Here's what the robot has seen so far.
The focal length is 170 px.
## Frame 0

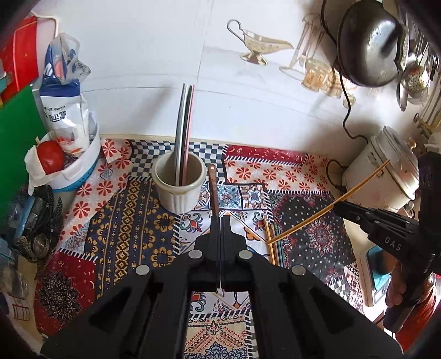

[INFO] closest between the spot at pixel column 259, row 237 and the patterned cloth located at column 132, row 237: The patterned cloth located at column 132, row 237
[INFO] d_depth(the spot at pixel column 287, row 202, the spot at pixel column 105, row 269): 18.3 cm
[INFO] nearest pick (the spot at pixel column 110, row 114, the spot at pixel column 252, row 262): The spot at pixel column 252, row 262
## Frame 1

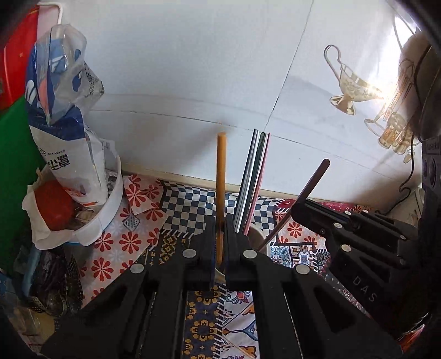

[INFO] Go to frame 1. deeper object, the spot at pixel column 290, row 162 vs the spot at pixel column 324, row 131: The spot at pixel column 290, row 162
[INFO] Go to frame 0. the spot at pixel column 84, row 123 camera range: 22.1 cm
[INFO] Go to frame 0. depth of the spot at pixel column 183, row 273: 6.8 cm
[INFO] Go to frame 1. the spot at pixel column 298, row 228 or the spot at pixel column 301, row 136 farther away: The spot at pixel column 298, row 228
